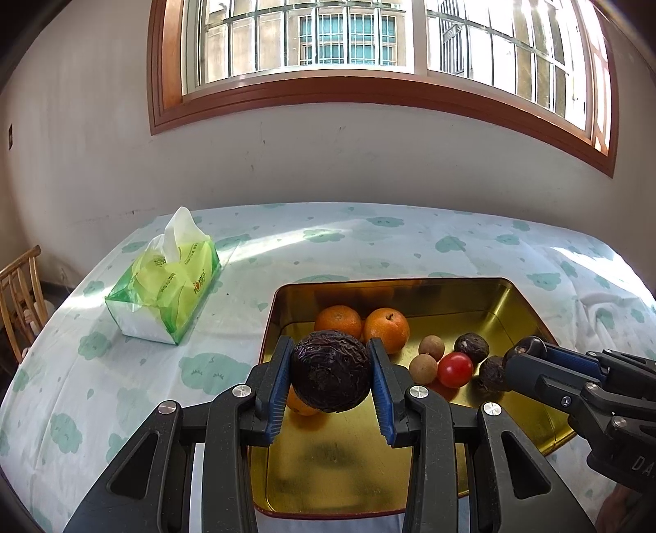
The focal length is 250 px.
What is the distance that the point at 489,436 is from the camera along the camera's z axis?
52 millimetres

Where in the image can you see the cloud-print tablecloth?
(103, 369)

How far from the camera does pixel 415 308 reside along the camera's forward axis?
0.236m

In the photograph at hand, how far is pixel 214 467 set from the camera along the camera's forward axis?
0.148 feet

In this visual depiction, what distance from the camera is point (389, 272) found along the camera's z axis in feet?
1.026

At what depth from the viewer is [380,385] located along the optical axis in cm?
8.7

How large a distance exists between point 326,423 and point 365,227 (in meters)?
0.322

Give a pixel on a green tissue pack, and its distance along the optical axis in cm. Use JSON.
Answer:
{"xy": [164, 295], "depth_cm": 20.4}

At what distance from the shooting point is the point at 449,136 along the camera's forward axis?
1.600 ft

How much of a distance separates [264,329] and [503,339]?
249 millimetres

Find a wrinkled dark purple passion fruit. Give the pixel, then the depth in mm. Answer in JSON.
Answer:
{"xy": [330, 373], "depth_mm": 97}

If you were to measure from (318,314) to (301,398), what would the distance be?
5.22 inches

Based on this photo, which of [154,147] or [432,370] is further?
[154,147]

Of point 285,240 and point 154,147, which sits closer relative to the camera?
point 285,240

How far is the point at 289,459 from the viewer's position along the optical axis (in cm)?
13.8

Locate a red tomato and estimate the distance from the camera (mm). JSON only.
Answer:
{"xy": [455, 369], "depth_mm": 169}

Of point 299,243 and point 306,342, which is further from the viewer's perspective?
point 299,243

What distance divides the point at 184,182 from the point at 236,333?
0.610 metres

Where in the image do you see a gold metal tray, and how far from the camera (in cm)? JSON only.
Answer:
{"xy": [431, 297], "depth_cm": 22.9}

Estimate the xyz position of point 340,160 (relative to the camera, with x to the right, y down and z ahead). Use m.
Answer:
(0.025, -0.282, 0.560)

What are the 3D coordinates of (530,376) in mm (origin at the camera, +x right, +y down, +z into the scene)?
(93, 45, 82)

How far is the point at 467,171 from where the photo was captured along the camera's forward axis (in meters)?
0.529
